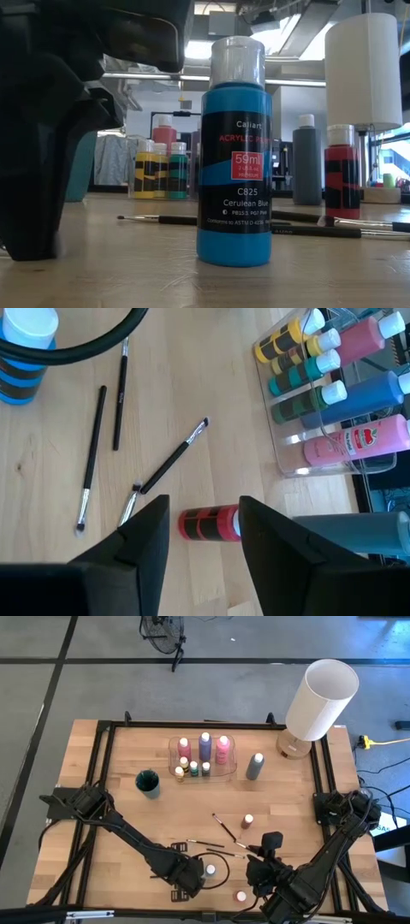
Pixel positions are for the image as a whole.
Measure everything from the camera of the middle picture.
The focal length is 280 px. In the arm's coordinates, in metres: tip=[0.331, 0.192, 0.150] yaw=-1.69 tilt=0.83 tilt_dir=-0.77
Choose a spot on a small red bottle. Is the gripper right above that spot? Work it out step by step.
Small red bottle: pixel (207, 523)
Spot straight below the gripper: (88, 523)
Offset right in the image ~ 0.098 m
Offset up in the image ~ 0.002 m
Image right, in the arm's axes = (cos(yaw), sin(yaw)) = (cos(-1.69), sin(-1.69)) = (-0.119, -0.993)
Image up, in the arm's axes = (-sin(yaw), cos(yaw)) = (0.993, -0.119)
Move = offset right * image right + offset up * image up = 0.098 * (-0.119, -0.993) + 0.002 * (0.993, -0.119) = (-0.010, -0.098) m
New position = tip + move = (0.331, 0.192) + (-0.010, -0.098) = (0.321, 0.094) m
Length of the move = sqrt((-0.010)**2 + (-0.098)**2) = 0.099 m
Lined up (within 0.02 m)? 0.099 >= 0.02, so no
